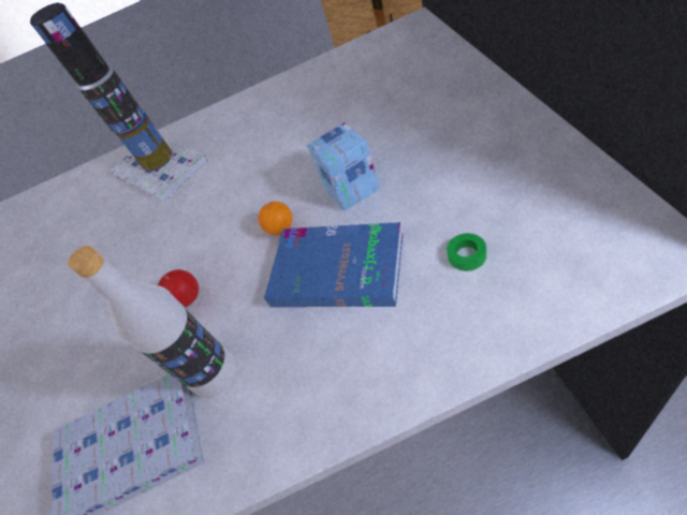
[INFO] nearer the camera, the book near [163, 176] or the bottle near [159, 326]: the bottle
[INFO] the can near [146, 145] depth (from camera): 101.8 centimetres
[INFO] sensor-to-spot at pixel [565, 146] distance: 83.1 centimetres
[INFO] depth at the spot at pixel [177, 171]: 104.7 centimetres
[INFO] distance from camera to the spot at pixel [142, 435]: 68.1 centimetres
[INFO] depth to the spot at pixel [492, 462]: 140.7 centimetres
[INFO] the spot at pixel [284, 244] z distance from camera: 82.6 centimetres
